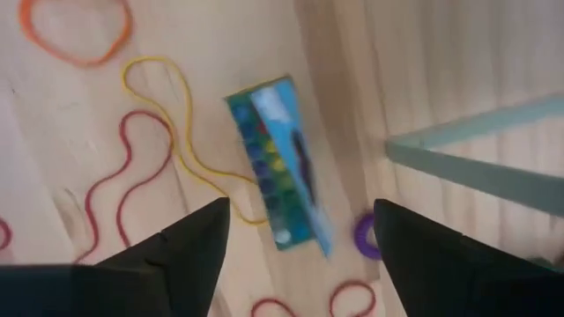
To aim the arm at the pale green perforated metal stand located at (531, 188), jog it 7.4 centimeters to the right and 1.3 centimeters up.
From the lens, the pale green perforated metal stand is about 9.5 centimeters away.
